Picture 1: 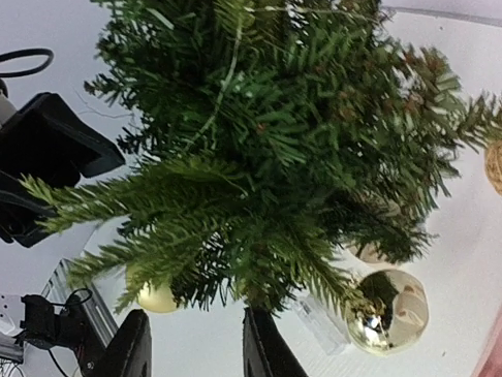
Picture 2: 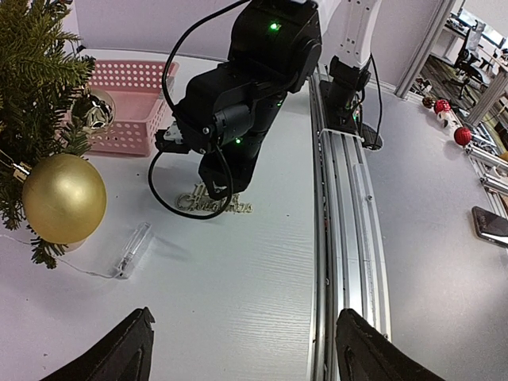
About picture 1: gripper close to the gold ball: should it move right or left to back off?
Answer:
left
